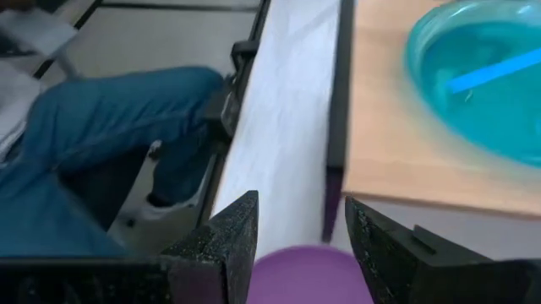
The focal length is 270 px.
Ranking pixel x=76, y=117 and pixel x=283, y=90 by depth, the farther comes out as pixel x=76, y=117.
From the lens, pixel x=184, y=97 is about 61.6 cm away.
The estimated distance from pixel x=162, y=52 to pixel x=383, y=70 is 169.0 cm.
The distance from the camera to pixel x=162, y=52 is 163.1 cm.
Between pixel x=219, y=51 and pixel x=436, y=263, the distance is 168.3 cm.
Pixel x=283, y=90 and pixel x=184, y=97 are 31.0 cm apart.
